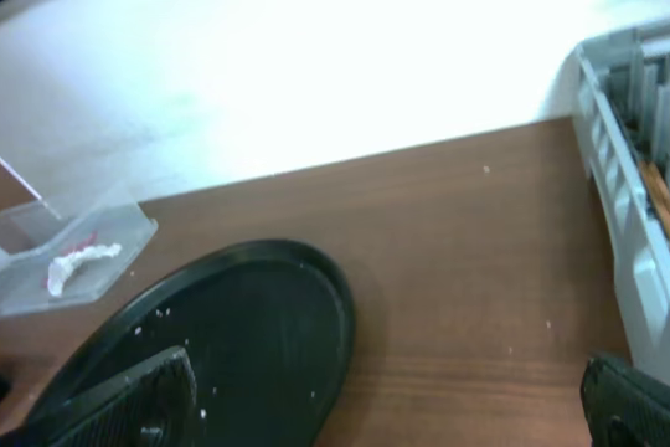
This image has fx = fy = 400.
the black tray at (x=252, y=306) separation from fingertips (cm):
40.2
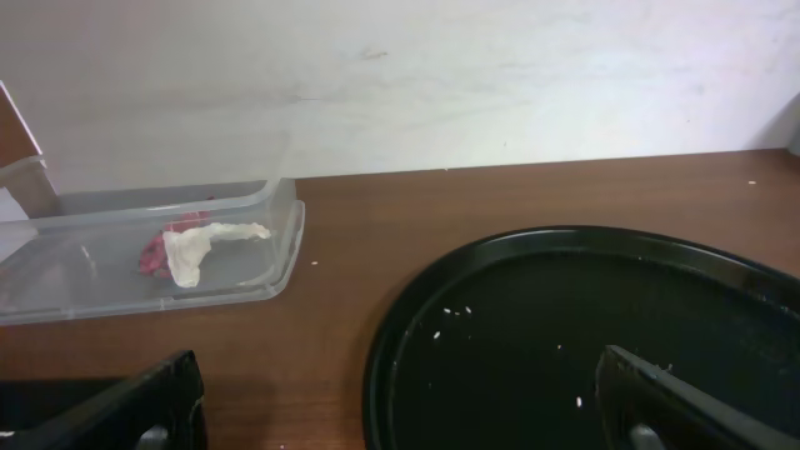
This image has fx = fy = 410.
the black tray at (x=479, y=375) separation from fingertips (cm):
21.5
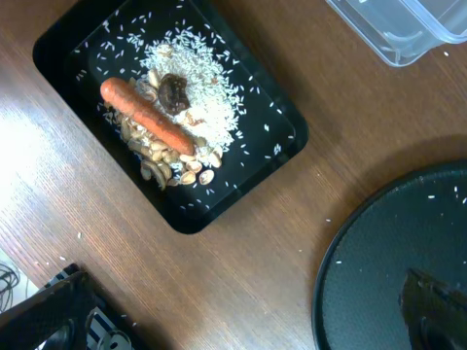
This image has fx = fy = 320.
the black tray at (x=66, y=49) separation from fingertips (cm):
38.6
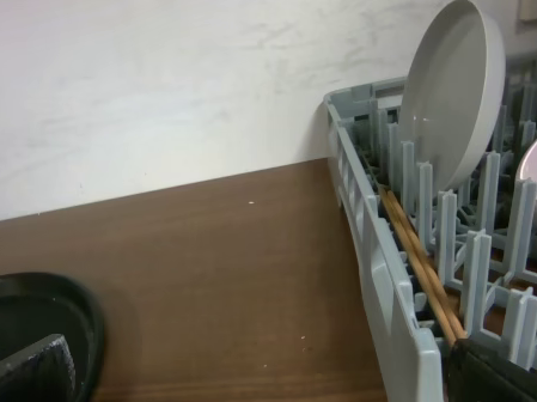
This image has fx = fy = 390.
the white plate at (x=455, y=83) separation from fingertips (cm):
38.0
